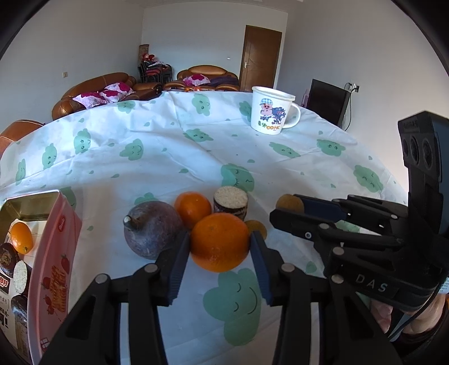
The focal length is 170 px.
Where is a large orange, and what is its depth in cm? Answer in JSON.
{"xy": [220, 237], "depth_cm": 11.1}
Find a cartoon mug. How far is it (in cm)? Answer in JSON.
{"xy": [272, 104], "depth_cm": 30.7}
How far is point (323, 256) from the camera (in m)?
0.086
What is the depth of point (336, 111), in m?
1.159
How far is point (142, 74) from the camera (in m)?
2.972
